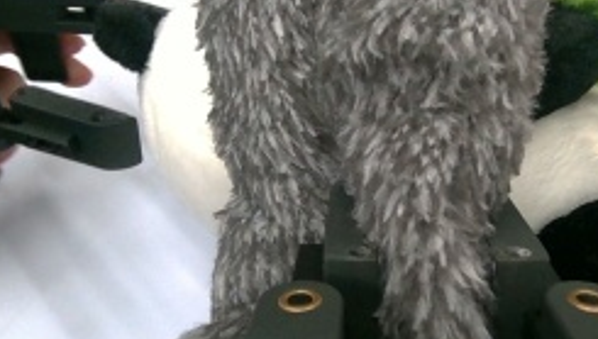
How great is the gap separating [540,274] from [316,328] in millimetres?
34

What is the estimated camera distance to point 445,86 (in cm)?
8.0

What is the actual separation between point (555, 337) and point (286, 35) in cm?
6.9

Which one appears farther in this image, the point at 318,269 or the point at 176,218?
the point at 176,218

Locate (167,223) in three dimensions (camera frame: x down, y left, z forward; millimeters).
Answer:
(29, 69, 294)

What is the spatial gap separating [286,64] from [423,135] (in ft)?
0.110

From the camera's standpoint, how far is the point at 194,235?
283 millimetres

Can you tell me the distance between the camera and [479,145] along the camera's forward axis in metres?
0.080

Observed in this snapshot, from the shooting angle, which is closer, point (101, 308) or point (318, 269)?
point (318, 269)

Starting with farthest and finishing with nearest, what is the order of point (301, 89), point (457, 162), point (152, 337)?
point (152, 337)
point (301, 89)
point (457, 162)

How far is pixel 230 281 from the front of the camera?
117 millimetres

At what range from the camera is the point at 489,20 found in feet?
0.256

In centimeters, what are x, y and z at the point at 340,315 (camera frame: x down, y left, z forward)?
(1.9, -0.6, 6.9)

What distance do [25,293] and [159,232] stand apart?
3.23 inches

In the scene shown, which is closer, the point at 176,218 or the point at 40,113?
the point at 40,113

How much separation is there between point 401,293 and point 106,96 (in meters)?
0.326

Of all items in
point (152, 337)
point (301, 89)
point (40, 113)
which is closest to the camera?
point (301, 89)

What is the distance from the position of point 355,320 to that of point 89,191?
0.280 meters

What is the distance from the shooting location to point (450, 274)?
0.245 ft

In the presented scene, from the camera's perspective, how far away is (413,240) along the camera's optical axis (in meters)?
0.078

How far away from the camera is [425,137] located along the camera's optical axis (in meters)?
0.081

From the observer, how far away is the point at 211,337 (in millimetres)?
100

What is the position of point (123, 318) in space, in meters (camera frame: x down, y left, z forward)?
(0.074, 0.086, 0.274)
